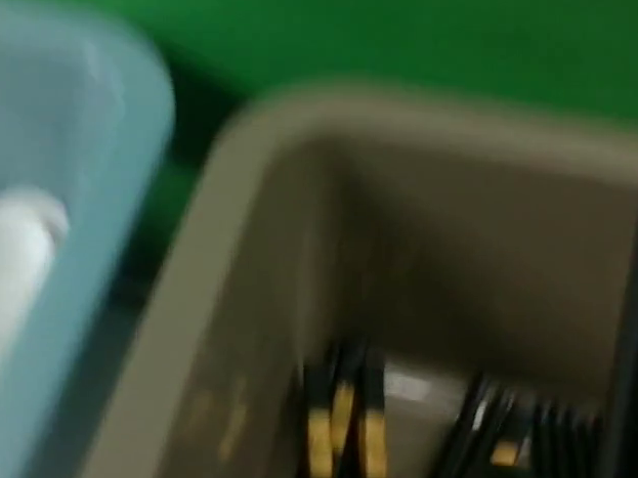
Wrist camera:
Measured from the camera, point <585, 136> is 18.6cm away.
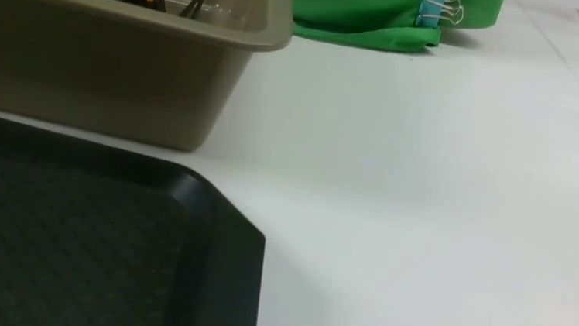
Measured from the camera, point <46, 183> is 35.4cm away.
